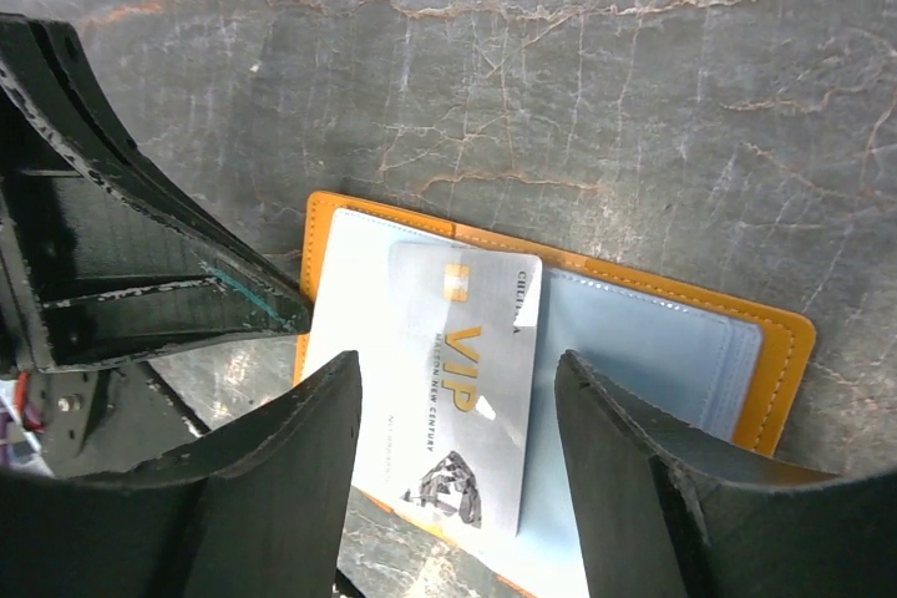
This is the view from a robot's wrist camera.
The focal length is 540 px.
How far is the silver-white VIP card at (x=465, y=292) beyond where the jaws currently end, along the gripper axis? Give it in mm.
About 24 millimetres
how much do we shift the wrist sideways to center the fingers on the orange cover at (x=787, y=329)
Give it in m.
Right by 0.08 metres
